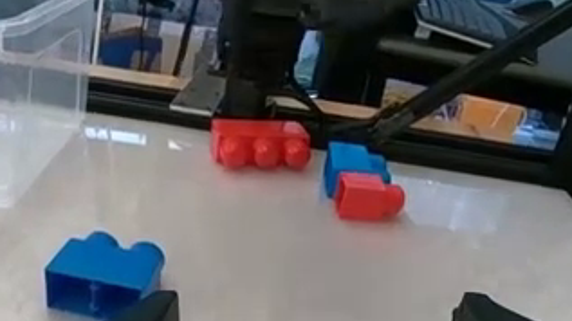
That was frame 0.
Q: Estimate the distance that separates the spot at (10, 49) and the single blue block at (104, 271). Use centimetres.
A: 17 centimetres
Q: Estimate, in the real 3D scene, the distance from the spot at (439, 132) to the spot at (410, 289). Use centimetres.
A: 30 centimetres
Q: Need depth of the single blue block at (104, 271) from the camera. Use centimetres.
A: 34 centimetres
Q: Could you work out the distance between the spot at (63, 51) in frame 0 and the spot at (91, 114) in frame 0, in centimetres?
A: 14 centimetres
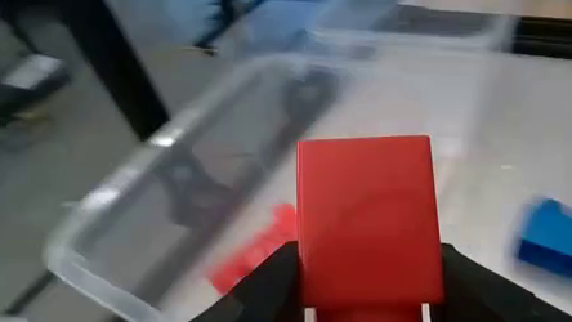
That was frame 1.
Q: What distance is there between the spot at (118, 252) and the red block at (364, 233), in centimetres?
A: 29 centimetres
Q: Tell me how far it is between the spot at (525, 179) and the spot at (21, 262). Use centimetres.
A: 174 centimetres
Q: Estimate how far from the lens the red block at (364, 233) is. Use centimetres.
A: 9 centimetres
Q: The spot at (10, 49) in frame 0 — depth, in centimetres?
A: 39 centimetres
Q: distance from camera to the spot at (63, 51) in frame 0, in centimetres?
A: 51 centimetres
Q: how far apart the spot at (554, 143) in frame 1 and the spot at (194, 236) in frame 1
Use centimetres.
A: 38 centimetres
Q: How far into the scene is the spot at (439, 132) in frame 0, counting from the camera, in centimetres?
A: 69 centimetres
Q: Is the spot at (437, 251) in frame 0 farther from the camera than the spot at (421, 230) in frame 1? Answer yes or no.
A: yes
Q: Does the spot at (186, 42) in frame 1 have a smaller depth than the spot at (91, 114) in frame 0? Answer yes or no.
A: no
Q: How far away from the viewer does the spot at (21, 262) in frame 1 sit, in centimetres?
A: 159 centimetres
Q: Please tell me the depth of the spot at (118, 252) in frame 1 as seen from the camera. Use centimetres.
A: 33 centimetres
